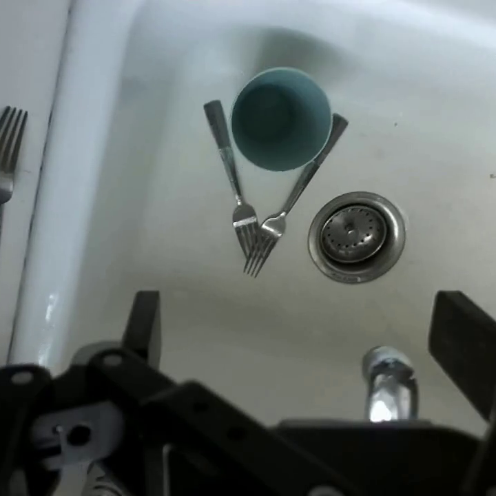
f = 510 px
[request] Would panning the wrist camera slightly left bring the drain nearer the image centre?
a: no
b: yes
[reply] a: no
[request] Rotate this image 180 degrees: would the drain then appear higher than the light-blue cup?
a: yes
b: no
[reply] a: yes
